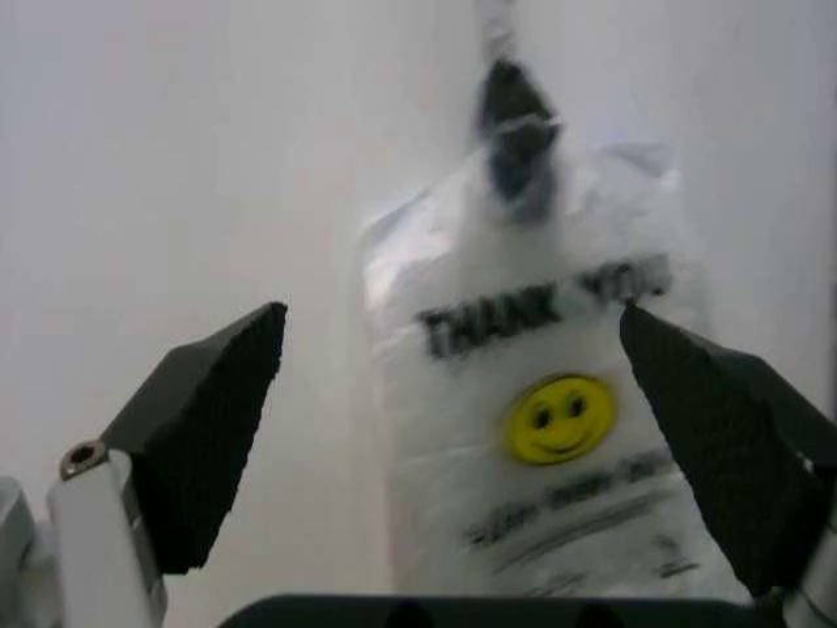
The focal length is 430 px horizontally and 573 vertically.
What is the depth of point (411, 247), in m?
0.37
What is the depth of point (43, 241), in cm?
30.7
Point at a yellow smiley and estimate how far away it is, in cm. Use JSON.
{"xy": [563, 418], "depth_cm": 40.1}
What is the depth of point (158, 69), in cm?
31.9
